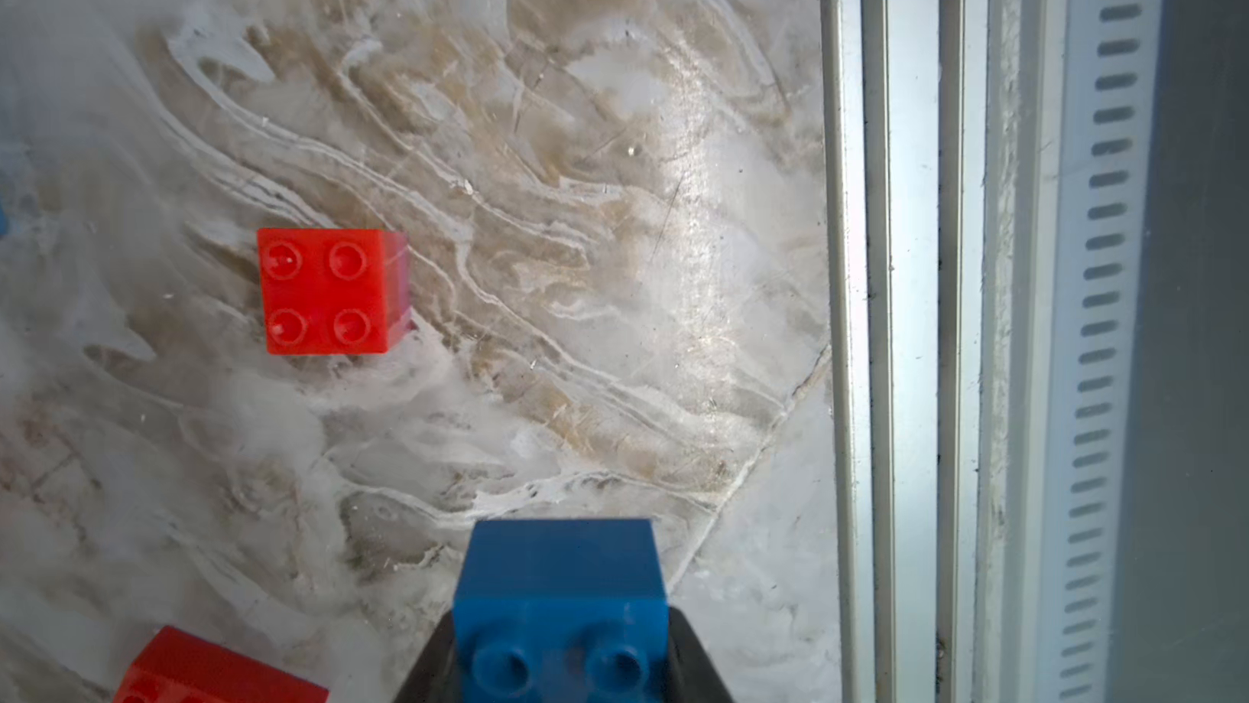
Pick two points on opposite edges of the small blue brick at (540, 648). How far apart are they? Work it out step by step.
Physical span: about 3.1 cm
Edges: (457, 648), (666, 648)
Span in the image = 666 - 457 = 209 px
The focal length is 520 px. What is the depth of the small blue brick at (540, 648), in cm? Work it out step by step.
Depth = focal length * physical span / span in the image = 520 * 3.1 / 209 = 7.7 cm
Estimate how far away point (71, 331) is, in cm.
16.7
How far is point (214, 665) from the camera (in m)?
0.18
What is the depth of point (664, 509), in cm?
20.4
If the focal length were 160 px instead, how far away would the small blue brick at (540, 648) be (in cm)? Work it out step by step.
Depth = focal length * physical span / span in the image = 160 * 3.1 / 209 = 2.4 cm
